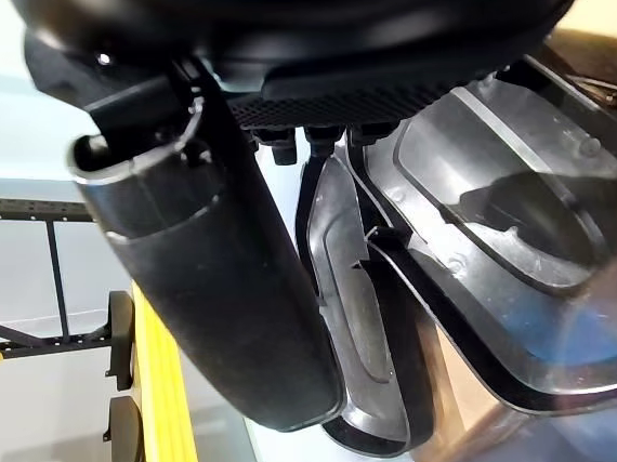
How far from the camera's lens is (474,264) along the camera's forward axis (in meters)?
0.211

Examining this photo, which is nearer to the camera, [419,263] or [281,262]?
[281,262]

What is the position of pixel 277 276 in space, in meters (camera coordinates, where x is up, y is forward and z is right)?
(-0.009, 0.063, -0.006)

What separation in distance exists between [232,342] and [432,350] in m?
0.229

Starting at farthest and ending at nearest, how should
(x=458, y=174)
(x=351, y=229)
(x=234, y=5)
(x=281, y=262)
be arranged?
(x=351, y=229)
(x=458, y=174)
(x=281, y=262)
(x=234, y=5)

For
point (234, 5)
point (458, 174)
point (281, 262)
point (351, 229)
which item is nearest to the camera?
point (234, 5)

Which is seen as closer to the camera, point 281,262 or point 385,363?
point 281,262

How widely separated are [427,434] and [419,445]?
0.52 inches

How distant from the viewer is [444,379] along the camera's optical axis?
0.808ft

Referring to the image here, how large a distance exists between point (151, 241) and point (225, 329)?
2.3 centimetres

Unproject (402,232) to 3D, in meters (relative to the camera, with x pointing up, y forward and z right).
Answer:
(-0.001, 0.257, 0.071)

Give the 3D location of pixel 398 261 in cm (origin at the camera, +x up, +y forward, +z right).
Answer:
(-2.3, 24.4, 6.6)

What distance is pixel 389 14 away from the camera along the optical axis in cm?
4.5

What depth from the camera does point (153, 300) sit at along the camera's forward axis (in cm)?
6.0

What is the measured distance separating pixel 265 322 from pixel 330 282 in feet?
0.973

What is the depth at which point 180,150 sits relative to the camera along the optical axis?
1.90 inches

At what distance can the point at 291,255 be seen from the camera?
67 mm

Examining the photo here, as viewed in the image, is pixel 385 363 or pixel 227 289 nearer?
pixel 227 289

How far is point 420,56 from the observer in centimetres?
5.1

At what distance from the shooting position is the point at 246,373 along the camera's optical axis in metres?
0.071

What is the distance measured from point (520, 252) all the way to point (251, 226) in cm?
18.6

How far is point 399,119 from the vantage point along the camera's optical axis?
7.0 cm

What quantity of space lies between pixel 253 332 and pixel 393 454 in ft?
0.877
